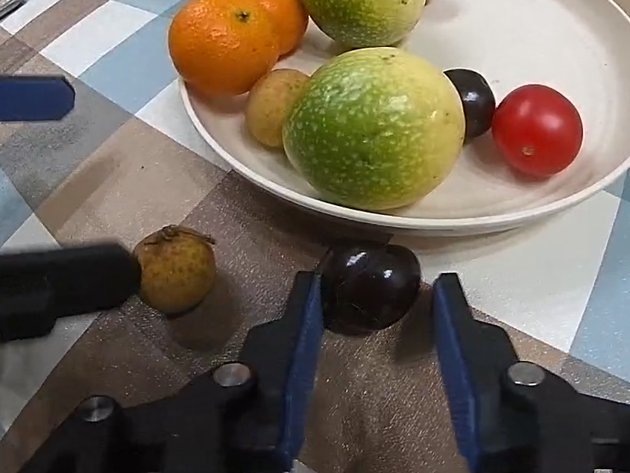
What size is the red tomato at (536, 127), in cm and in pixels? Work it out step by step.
Actual size ~ 3.0 cm
Edge pixels: (514, 90), (562, 170)
Size in the image = sqrt((562 - 514)**2 + (170 - 90)**2) = 93 px
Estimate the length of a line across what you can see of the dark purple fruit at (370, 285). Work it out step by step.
Actual size ~ 2.3 cm
Edge pixels: (370, 244), (370, 331)
Size in the image = 331 - 244 = 87 px
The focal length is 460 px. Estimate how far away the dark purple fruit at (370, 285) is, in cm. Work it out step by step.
Distance from the camera = focal length * actual size / size in the image = 460 * 2.3 / 87 = 12.2 cm
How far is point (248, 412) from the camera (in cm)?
7.1
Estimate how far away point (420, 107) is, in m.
0.117
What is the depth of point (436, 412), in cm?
11.1
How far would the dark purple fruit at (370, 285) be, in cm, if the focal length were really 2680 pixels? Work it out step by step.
Distance from the camera = focal length * actual size / size in the image = 2680 * 2.3 / 87 = 70.9 cm
